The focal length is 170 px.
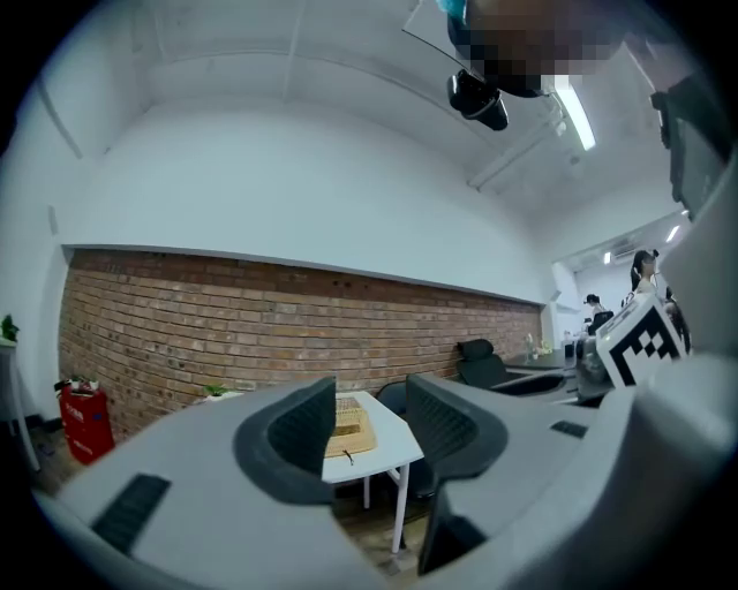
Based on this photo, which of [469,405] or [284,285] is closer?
[469,405]

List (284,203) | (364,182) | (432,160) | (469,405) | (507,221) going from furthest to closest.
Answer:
(507,221) > (432,160) > (364,182) > (284,203) > (469,405)

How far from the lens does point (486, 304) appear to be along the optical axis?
1.51 metres

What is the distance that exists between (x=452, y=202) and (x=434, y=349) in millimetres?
1331

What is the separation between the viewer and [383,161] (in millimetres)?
1194

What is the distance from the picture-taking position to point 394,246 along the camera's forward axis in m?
1.04

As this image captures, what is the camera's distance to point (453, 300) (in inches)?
52.59

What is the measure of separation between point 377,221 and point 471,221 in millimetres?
1073

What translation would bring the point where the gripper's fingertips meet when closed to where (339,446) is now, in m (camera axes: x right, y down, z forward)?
(-0.084, 0.343, 0.252)

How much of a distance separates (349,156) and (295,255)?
0.89 metres

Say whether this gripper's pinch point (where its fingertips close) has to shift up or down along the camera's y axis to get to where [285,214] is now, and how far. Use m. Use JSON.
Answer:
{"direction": "up", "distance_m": 0.464}

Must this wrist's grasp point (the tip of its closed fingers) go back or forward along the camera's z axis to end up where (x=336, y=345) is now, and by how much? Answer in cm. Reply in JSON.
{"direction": "forward", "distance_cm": 80.6}

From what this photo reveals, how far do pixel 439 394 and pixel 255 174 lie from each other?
123.1 cm

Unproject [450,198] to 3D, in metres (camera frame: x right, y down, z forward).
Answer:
(0.764, -0.895, 1.438)

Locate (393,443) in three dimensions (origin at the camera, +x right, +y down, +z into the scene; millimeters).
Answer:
(70, 426, 404)

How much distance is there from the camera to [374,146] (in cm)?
120.1

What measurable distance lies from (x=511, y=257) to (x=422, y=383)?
236.0cm

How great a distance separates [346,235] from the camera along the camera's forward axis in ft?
3.04

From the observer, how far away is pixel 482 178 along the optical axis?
1.60m

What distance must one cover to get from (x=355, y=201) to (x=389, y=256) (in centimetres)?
40.6

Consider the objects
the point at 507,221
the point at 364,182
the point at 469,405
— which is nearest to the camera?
the point at 469,405

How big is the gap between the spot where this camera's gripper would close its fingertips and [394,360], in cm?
99.3

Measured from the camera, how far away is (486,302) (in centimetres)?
151.6

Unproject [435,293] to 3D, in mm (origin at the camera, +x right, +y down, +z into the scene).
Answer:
(501, -2, 1270)

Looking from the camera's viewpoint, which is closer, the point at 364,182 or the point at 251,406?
the point at 251,406

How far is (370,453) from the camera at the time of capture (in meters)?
0.36

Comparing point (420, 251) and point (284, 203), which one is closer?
point (284, 203)
